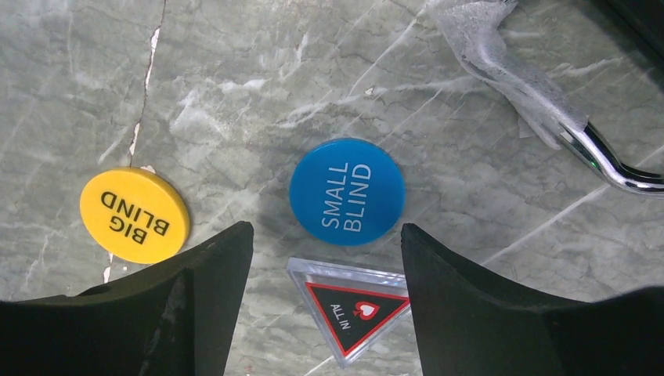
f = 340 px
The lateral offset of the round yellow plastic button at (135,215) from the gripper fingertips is 3.5 inches left.
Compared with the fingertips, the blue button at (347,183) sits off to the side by 0.4 inches right.
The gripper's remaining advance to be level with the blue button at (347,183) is 0.5 inches.
